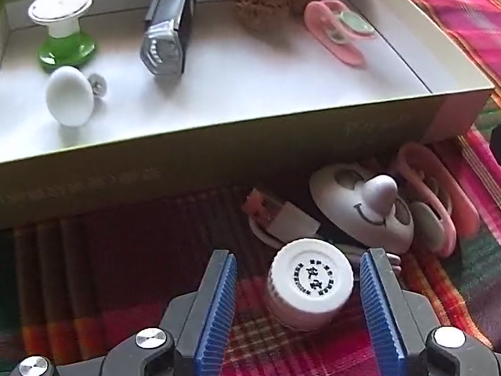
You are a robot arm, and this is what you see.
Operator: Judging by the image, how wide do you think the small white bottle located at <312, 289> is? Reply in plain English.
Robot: The real-world width of the small white bottle located at <312, 289> is close to 2.6 cm.
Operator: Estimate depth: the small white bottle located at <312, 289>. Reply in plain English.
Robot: From the lens, the small white bottle located at <312, 289> is about 11.9 cm away.
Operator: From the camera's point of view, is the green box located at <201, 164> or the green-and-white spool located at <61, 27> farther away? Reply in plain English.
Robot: Between the green-and-white spool located at <61, 27> and the green box located at <201, 164>, the object deeper in the scene is the green-and-white spool.
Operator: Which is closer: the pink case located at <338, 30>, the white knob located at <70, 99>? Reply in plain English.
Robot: Of the pink case located at <338, 30> and the white knob located at <70, 99>, nearest the camera position is the white knob.
